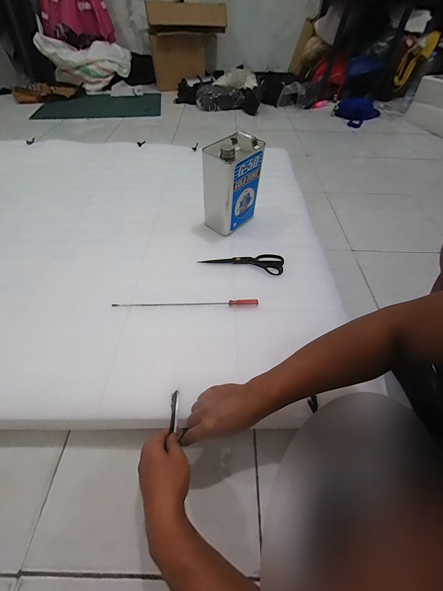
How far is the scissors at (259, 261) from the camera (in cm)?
68.3
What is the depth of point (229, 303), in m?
0.57
